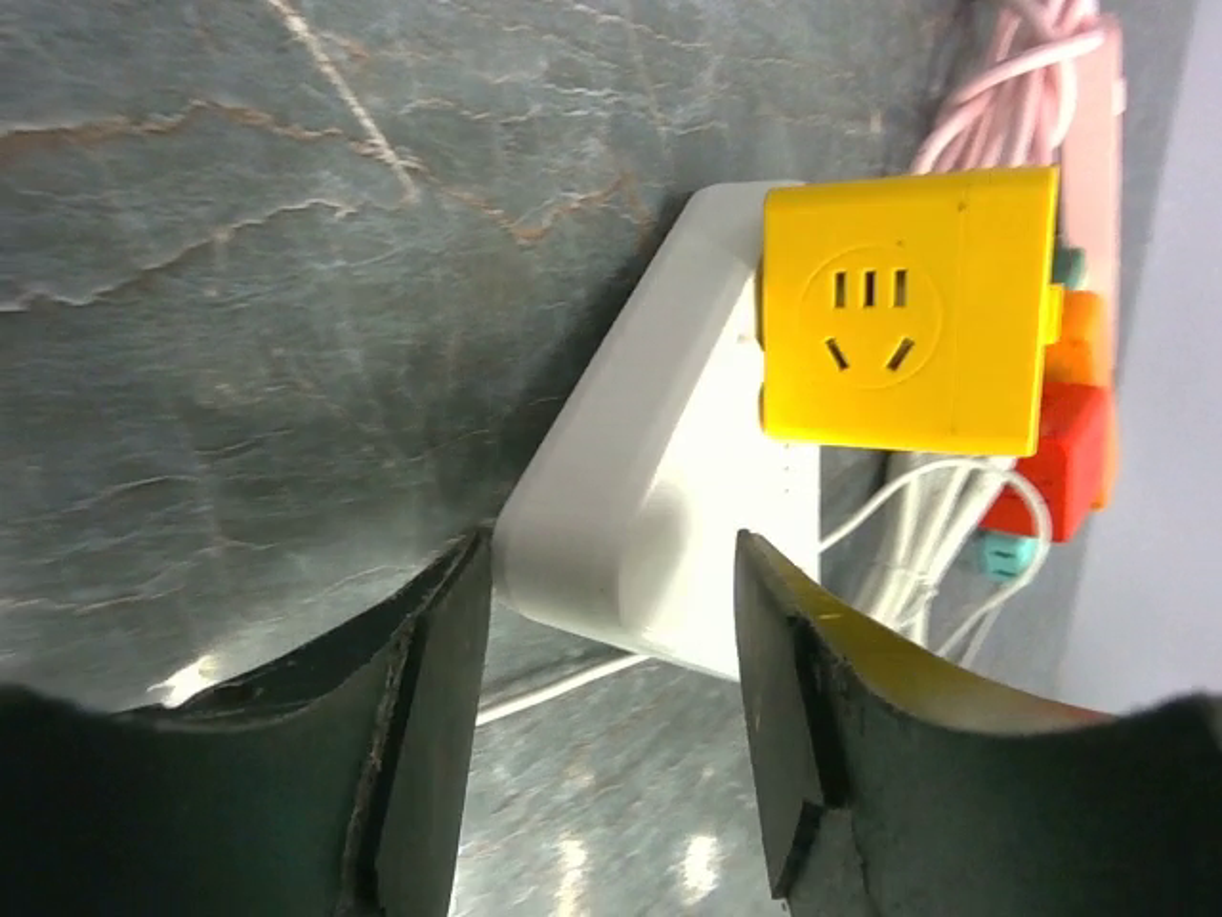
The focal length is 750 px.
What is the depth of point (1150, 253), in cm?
66.4
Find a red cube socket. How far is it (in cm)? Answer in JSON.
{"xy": [1066, 467], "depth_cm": 34.3}
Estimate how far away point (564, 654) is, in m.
0.21
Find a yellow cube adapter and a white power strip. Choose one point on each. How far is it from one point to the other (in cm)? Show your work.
Yellow cube adapter: at (909, 304), depth ≈ 15.0 cm
White power strip: at (655, 463), depth ≈ 14.2 cm
Difference in the image plane ≈ 6.1 cm
Depth difference = 15.0 - 14.2 = 0.8 cm
Distance = sqrt(difference in the image plane^2 + depth difference^2) = sqrt(6.1^2 + 0.8^2) = 6.2 cm
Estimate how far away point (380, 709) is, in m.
0.08
